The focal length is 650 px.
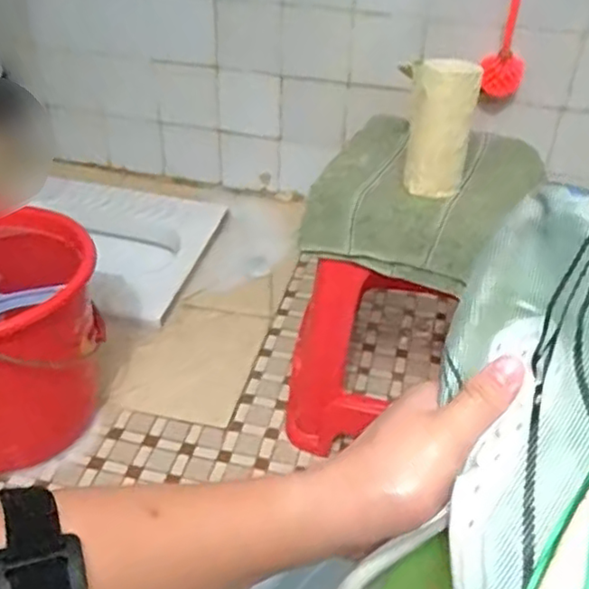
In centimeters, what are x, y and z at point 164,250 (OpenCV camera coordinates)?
(-28.2, -9.5, 141.4)

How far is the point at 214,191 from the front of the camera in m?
1.57

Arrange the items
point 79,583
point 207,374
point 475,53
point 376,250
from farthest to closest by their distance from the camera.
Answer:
1. point 475,53
2. point 207,374
3. point 376,250
4. point 79,583

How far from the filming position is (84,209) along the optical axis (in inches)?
58.09

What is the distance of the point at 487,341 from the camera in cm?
36.3

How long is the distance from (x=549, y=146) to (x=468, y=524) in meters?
1.24

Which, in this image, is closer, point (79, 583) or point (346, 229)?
point (79, 583)

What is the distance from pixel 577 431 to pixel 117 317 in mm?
1039

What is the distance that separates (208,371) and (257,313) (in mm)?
206

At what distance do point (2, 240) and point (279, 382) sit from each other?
517mm

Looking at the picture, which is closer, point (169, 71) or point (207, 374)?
point (207, 374)

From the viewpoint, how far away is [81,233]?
1081 millimetres

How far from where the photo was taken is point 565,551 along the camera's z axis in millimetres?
312

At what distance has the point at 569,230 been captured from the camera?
0.34 meters

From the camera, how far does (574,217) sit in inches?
13.41

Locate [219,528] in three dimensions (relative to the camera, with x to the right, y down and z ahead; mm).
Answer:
(-34, 107, 296)

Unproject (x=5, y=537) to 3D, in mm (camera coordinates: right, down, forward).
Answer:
(-121, 102, 272)

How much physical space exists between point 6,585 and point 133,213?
1.26 m

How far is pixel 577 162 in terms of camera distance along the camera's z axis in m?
1.39

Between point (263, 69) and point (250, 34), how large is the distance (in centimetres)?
7.1

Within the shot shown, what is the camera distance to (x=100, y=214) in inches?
57.05

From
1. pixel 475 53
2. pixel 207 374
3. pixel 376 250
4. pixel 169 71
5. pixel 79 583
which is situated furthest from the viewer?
pixel 169 71

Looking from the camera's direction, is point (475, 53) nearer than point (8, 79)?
Yes
